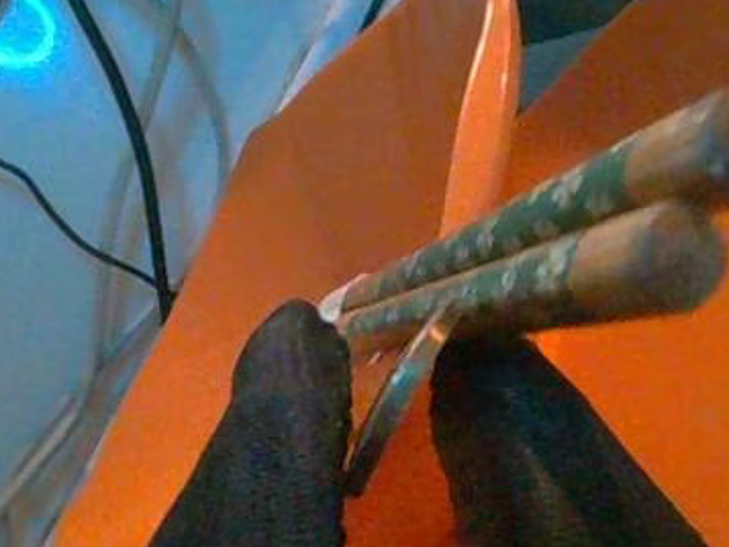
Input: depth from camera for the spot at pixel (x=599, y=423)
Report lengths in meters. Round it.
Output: Its depth is about 0.08 meters.
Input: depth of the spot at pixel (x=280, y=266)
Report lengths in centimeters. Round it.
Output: The camera is 26 centimeters from the spot at pixel (x=280, y=266).
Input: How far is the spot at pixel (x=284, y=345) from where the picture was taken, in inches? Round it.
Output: 3 inches, roughly.
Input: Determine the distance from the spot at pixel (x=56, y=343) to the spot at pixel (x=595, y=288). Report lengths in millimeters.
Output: Around 427 millimeters.
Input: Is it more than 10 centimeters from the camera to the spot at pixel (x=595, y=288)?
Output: No.
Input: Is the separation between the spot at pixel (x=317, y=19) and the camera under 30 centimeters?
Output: No.
